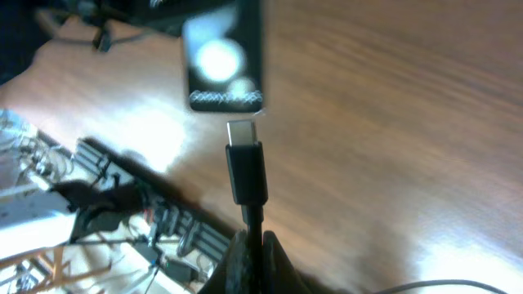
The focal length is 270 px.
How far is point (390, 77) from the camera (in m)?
0.326
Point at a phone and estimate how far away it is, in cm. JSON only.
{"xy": [222, 33], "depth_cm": 21.3}
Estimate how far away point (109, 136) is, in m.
0.552
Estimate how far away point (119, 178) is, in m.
0.515
